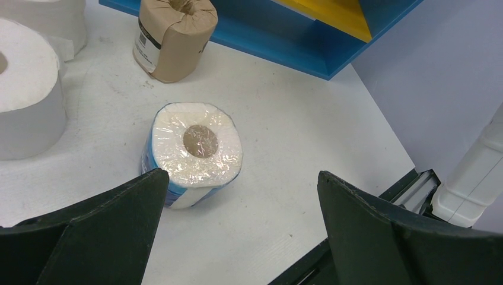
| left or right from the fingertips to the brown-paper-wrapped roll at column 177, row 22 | left |
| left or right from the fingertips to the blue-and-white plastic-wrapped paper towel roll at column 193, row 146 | left |
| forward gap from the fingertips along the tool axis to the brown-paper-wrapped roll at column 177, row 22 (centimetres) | 25.7 |
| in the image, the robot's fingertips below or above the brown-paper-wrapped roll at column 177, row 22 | below |
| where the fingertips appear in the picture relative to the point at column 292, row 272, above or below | above |
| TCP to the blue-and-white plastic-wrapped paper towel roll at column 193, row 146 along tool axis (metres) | 0.091 |
